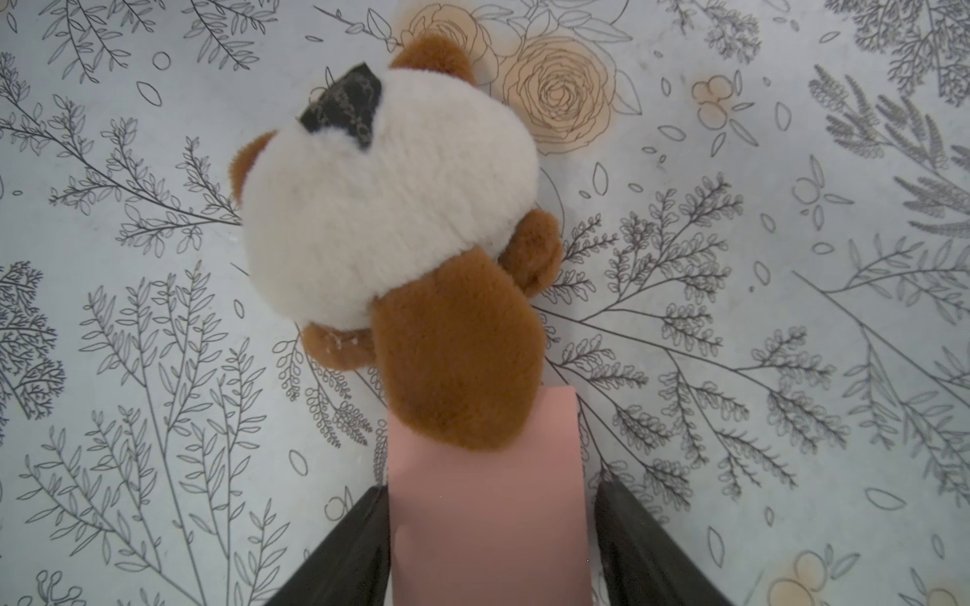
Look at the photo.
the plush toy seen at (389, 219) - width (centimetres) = 7.0
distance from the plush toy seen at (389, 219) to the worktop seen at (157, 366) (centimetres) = 9.2
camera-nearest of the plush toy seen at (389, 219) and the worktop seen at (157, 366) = plush toy
